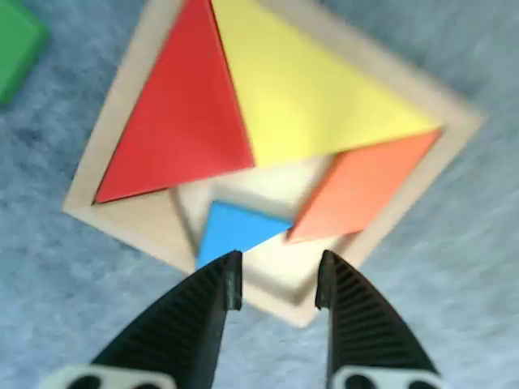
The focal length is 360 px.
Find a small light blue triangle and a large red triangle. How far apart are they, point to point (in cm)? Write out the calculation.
Small light blue triangle: pixel (236, 231), depth: about 15.7 cm
Large red triangle: pixel (182, 121), depth: about 13.6 cm
Offset in the image plane: about 4.7 cm
Depth offset = 15.7 - 13.6 = 2.1 cm
Total distance = sqrt(offset in the image plane^2 + depth offset^2) = sqrt(4.7^2 + 2.1^2) = 5.1 cm
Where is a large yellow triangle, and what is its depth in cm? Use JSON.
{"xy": [308, 97], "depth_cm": 13.0}
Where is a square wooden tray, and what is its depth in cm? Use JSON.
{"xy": [110, 134], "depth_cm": 14.0}
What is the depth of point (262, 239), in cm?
15.7
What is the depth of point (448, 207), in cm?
15.2
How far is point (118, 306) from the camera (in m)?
0.186
